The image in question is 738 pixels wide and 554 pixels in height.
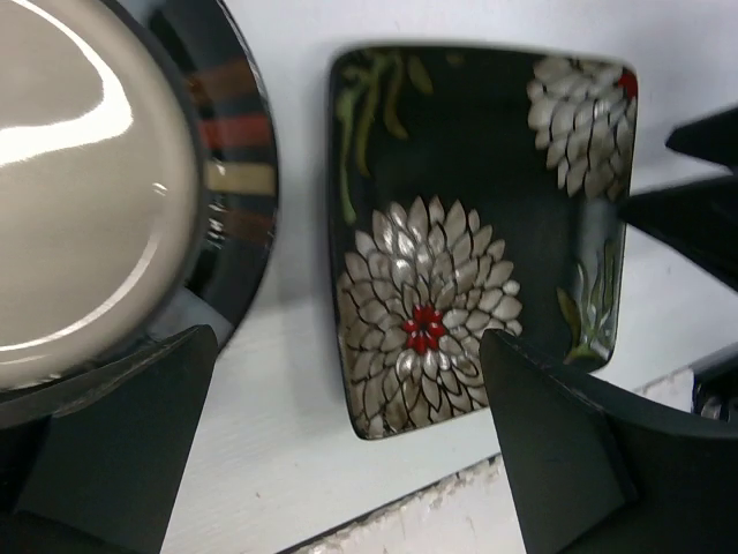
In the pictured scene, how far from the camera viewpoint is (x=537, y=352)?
118mm

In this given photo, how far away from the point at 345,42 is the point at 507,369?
6.53 inches

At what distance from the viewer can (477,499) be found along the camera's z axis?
30.9 cm

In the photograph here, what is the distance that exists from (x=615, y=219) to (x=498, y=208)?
3.26 inches

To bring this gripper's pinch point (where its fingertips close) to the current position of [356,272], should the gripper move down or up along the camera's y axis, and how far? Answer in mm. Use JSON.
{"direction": "up", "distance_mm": 22}

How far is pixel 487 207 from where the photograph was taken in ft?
0.82

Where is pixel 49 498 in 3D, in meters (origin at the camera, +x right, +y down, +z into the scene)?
(-0.051, 0.035, 0.072)

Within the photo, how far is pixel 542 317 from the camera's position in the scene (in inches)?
11.19

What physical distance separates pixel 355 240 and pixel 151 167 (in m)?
0.09

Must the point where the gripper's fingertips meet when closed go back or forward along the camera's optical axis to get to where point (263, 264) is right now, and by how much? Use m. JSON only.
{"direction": "forward", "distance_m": 0.041}

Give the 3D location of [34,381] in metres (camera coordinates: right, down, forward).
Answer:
(-0.136, 0.040, 0.183)

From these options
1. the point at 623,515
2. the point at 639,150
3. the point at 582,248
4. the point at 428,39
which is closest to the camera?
the point at 623,515

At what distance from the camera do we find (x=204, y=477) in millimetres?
224

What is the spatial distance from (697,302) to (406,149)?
30.3 cm

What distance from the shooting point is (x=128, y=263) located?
0.19 m

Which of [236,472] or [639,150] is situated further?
[639,150]

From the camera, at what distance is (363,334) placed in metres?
0.23

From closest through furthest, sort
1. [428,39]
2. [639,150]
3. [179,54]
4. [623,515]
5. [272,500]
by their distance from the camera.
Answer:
[623,515] → [179,54] → [428,39] → [272,500] → [639,150]

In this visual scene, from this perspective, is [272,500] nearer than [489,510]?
Yes

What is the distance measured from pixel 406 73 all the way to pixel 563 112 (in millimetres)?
107

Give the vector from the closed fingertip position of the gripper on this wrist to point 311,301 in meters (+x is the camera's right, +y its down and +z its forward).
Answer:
(-0.021, -0.008, 0.078)

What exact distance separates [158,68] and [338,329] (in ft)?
0.42

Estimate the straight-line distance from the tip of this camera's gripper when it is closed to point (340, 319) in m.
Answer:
0.06

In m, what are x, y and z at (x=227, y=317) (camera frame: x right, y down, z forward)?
(-0.057, 0.014, 0.189)

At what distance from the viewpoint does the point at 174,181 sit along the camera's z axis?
0.19 meters

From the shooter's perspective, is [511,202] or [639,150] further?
[639,150]

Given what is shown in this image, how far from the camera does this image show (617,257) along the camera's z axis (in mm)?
283
